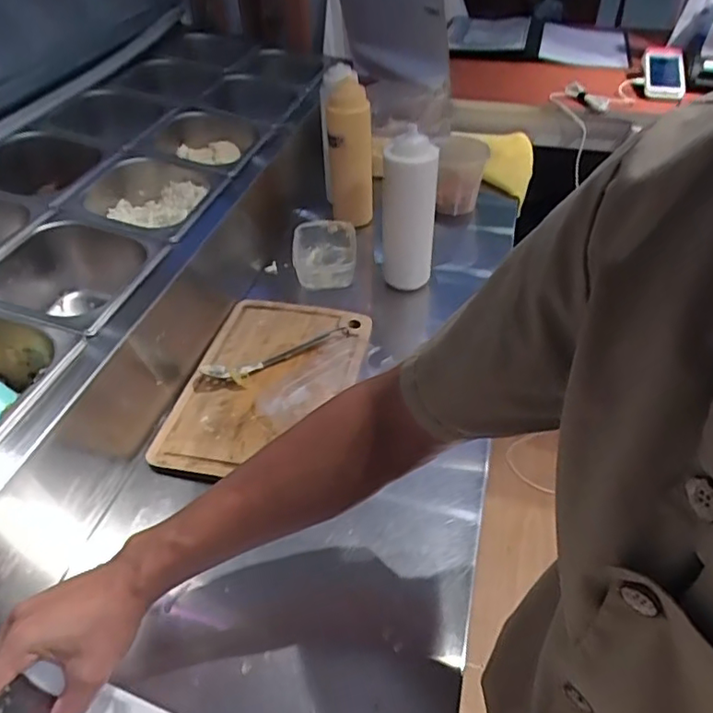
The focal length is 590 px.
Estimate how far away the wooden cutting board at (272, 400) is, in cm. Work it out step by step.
Edges: (147, 462), (370, 319)
Actual size ≈ 32.6 cm
Size in pixels = √((370 - 147)² + (462 - 319)²) = 265 px
Distance = focal length · actual size / size in pixels = 590 · 32.6 / 265 = 72.6 cm
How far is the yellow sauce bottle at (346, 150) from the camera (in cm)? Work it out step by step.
Edges: (345, 76), (356, 227)
Actual size ≈ 24.6 cm
Size in pixels = √((356 - 345)² + (227 - 76)²) = 151 px
Distance = focal length · actual size / size in pixels = 590 · 24.6 / 151 = 96.1 cm
